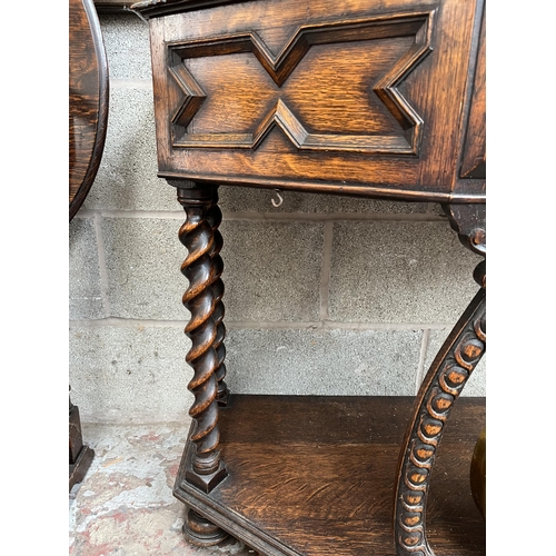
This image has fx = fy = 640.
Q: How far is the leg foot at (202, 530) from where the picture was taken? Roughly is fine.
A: approx. 1088 mm
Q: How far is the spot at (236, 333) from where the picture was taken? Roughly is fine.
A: approx. 1359 mm
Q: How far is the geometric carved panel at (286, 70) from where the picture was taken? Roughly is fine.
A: approx. 814 mm
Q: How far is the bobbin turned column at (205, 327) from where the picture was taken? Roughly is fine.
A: approx. 1044 mm
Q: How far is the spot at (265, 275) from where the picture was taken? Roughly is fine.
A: approx. 1323 mm
